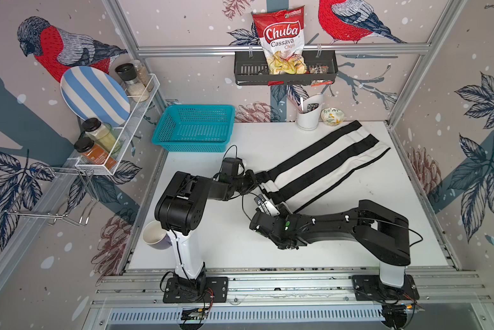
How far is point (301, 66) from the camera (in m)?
0.90
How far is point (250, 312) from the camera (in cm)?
71.9
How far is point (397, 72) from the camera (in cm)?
108.1
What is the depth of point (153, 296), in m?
0.74
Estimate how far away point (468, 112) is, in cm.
79.2
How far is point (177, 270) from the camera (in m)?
0.62
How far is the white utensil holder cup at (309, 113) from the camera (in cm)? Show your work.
True size: about 18.4 cm
Edge pixels: (305, 131), (313, 95)
Size in pixels = sqrt((313 - 305)^2 + (131 - 95)^2) = 37 px
Focal length: about 230 px
Depth = focal length * true size / size in pixels = 230 * 18.4 / 37 = 114.4 cm
